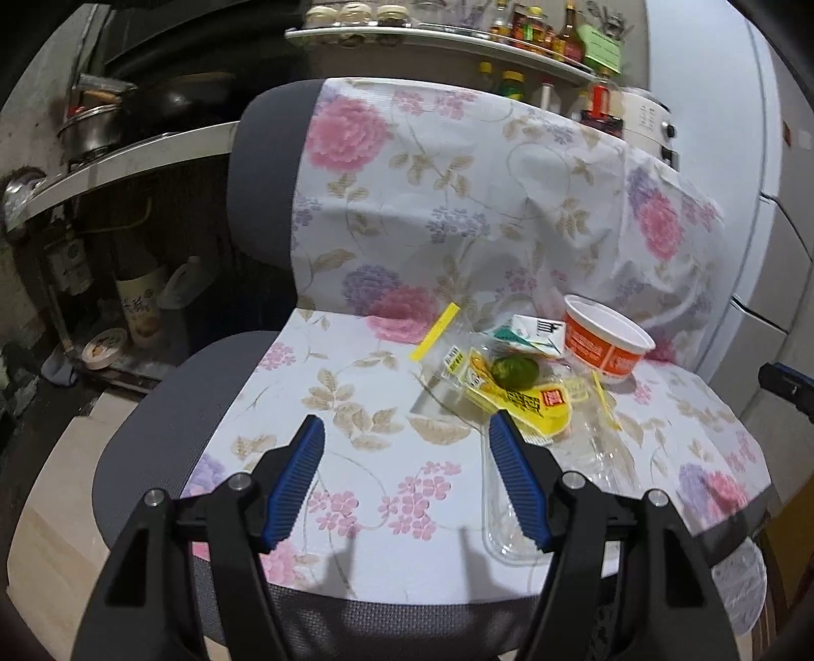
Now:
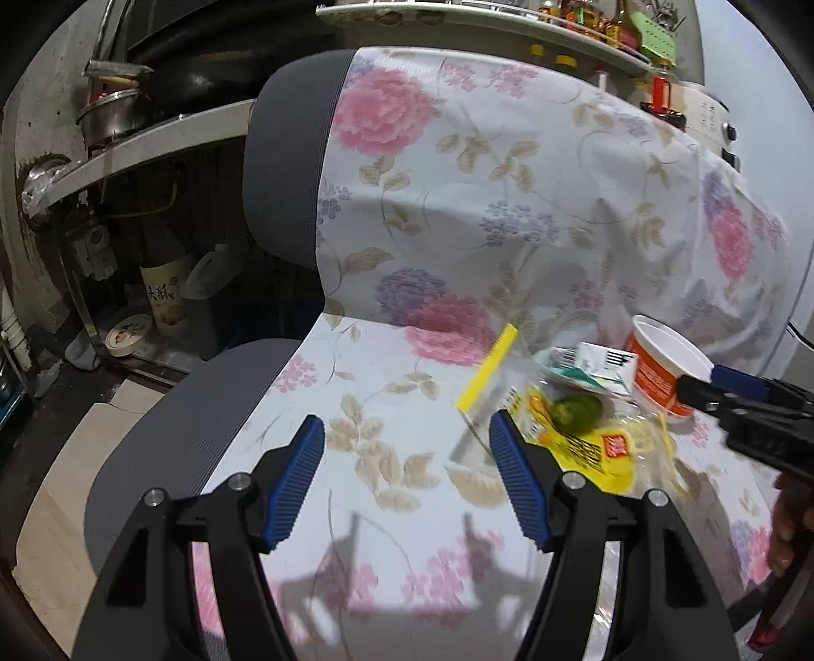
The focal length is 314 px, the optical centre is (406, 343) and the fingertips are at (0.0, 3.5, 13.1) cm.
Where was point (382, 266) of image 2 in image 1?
[347, 264]
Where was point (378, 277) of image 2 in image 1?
[344, 274]
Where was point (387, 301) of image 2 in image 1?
[351, 294]
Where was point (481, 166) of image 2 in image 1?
[426, 178]
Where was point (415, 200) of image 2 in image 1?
[373, 208]
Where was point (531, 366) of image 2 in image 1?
[474, 337]
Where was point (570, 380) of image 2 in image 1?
[504, 343]
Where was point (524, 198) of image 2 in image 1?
[461, 202]
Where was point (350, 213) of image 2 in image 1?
[320, 221]
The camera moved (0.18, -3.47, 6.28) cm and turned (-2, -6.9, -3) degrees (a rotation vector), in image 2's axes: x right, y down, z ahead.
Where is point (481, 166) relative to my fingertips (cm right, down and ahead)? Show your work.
Same point in image 1: (426, 178)
Lens distortion: too large to triangulate
Depth ≈ 25.8 cm
Right of the camera ≈ 7.2 cm
Down from the camera ≈ -16.8 cm
Offset = (right, down, depth) − fingertips = (7.2, -16.8, 25.8) − (0.0, 3.5, 13.1) = (7.2, -20.3, 12.7) cm
Would closing now pinch that exact spot? no
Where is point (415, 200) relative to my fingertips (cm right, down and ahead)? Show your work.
Same point in image 1: (373, 208)
Lens distortion: small
Corrected for the turn = (373, 208) rotated by (2, 6.9, 3) degrees = (418, 195)
Disparity in y = 195 − 200 = -5 px, too small to triangulate
Depth ≈ 27.9 cm
Right of the camera ≈ 0.9 cm
Down from the camera ≈ -13.7 cm
Offset = (right, down, depth) − fingertips = (0.9, -13.7, 27.9) − (0.0, 3.5, 13.1) = (0.9, -17.2, 14.8) cm
Would closing now pinch that exact spot? no
